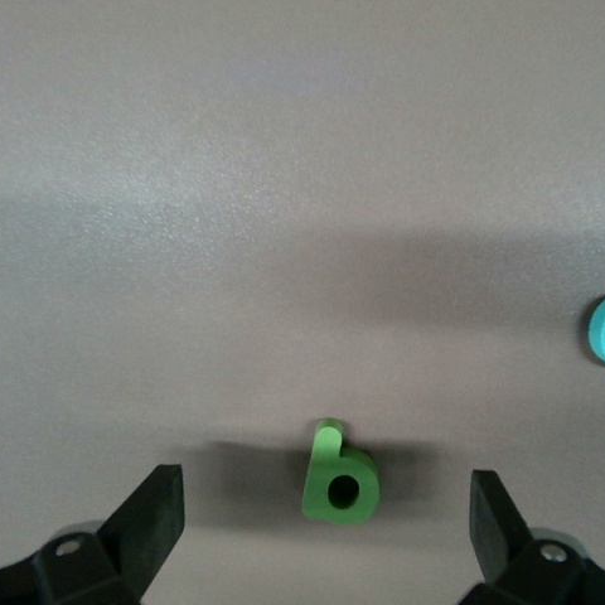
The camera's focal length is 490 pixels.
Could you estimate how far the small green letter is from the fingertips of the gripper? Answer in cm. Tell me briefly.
Roughly 0.6 cm.
